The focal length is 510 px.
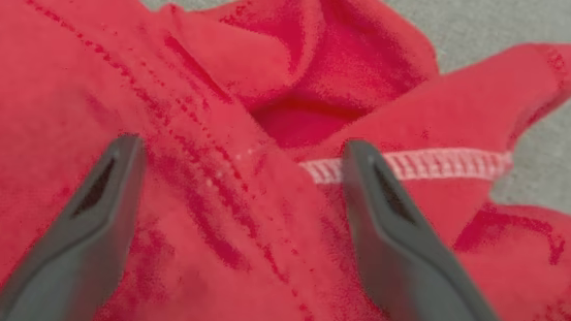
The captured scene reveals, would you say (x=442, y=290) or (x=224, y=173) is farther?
(x=224, y=173)

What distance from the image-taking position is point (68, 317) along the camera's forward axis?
0.228ft

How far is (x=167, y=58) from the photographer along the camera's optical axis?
0.376 feet

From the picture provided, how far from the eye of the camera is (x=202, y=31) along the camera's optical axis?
0.128m

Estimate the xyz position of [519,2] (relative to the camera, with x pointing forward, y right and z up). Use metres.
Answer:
(0.209, 0.096, 0.065)

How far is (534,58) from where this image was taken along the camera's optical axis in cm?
13.2

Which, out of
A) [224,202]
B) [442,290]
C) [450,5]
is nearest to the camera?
[442,290]

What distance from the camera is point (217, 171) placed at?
0.334 ft

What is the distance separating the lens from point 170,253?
9.4 cm

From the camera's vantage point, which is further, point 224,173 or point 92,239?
point 224,173

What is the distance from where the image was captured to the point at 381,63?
14.6cm

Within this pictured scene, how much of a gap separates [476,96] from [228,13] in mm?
73

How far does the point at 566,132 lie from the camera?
17.0 cm

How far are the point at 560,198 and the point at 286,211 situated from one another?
9.5 centimetres

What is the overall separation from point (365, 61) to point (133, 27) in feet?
0.218

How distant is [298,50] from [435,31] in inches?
2.70

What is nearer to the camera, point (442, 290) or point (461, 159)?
point (442, 290)

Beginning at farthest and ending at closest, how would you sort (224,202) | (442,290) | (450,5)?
(450,5) > (224,202) > (442,290)

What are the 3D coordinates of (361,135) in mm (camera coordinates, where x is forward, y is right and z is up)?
(117, 17, 6)

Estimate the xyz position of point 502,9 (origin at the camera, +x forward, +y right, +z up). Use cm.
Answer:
(20.1, 8.5, 6.0)

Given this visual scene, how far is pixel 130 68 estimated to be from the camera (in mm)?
107

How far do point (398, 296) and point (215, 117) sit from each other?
0.053 meters
